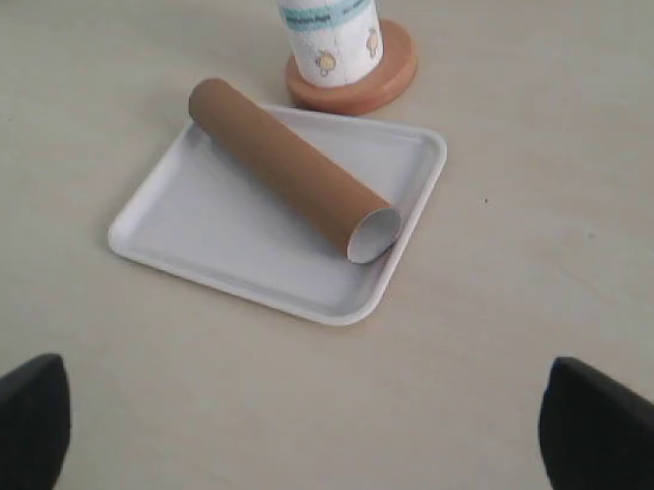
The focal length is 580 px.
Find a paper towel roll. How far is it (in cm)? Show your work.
Position in the image: (329, 16)
Edge pixels: (289, 36), (377, 19)
Apparent size = √((377 - 289)² + (36 - 19)²) = 90 px
True size ≈ 7.9 cm
Depth = focal length × true size / apparent size = 580 × 7.9 / 90 = 50.9 cm
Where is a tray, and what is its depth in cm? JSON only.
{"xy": [202, 222], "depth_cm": 51.1}
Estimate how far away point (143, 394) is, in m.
0.43
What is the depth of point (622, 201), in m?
0.42
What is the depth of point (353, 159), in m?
0.51
